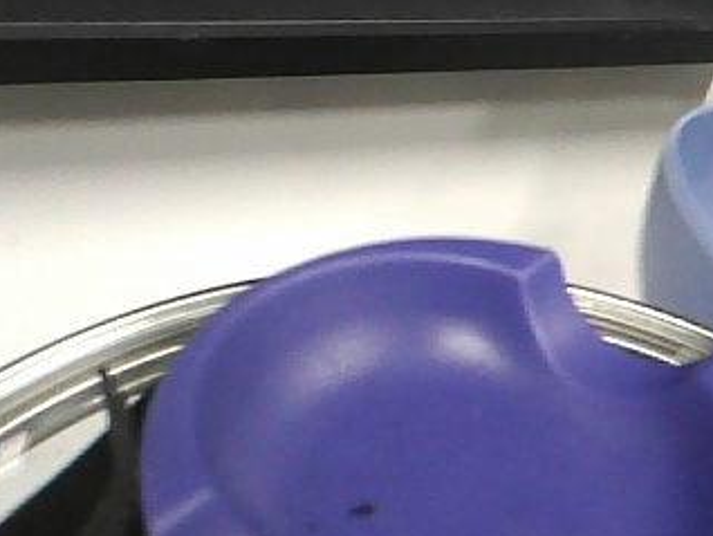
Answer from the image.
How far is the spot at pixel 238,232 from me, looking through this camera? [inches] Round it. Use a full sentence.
Seen from the camera, the spot at pixel 238,232 lies at a depth of 21 in.
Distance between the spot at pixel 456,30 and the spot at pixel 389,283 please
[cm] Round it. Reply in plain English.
Straight-line distance, the spot at pixel 456,30 to the spot at pixel 389,283: 36 cm.
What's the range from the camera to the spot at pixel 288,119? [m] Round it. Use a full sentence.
The estimated depth of the spot at pixel 288,119 from the camera is 0.52 m.
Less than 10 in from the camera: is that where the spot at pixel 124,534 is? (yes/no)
Yes.
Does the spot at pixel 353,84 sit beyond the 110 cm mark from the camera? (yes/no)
No.
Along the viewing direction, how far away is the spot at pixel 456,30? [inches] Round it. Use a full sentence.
The depth of the spot at pixel 456,30 is 18 in.
